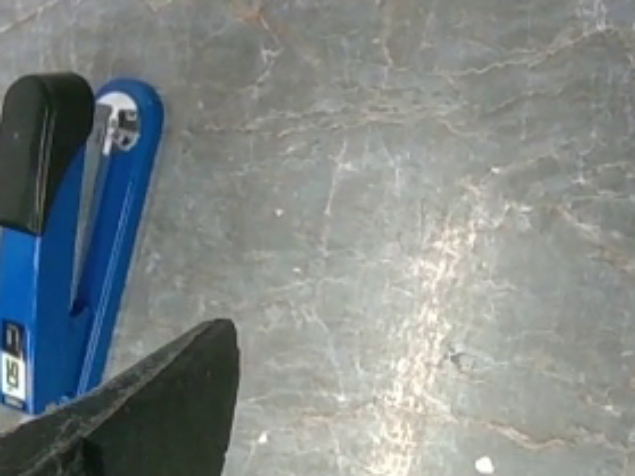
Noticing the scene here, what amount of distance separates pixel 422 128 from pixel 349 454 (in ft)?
0.45

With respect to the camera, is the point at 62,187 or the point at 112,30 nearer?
the point at 62,187

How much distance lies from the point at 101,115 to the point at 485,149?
0.17 metres

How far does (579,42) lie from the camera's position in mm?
334

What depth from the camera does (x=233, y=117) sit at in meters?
0.40

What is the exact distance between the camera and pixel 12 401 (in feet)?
1.34

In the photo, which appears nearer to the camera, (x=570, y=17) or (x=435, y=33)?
(x=570, y=17)

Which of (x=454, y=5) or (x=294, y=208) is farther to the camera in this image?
(x=294, y=208)

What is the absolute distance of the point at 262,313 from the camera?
393 millimetres

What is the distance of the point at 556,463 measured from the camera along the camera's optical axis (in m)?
0.33

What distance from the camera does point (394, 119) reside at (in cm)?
36.8

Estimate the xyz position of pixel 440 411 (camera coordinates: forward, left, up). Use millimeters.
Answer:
(355, -50, -69)

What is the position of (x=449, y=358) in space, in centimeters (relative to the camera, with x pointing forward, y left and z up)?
(35.4, -5.3, -4.8)

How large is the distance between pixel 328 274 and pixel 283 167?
5.1 centimetres

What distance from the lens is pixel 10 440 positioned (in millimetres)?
102

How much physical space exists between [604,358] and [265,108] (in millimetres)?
179

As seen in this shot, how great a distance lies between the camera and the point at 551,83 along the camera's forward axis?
1.109ft

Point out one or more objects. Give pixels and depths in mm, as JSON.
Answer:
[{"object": "blue stapler", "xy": [64, 244], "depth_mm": 394}]
